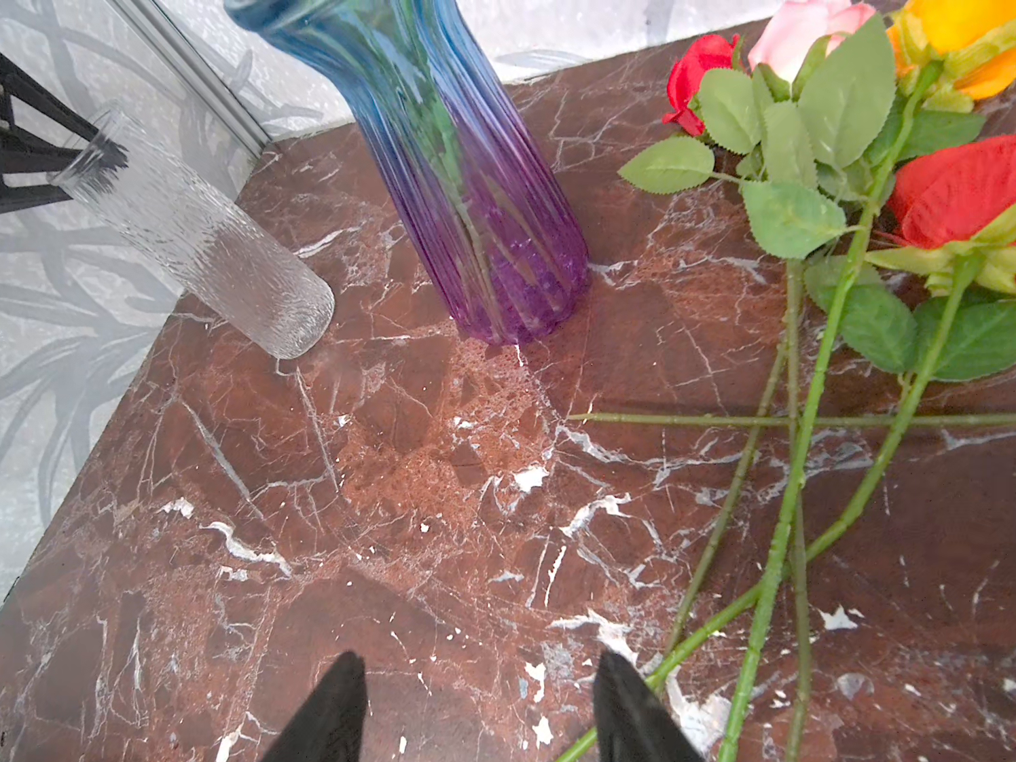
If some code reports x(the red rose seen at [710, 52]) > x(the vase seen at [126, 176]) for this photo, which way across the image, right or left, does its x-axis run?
right
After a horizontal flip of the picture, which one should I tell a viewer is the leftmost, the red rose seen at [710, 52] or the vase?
the red rose
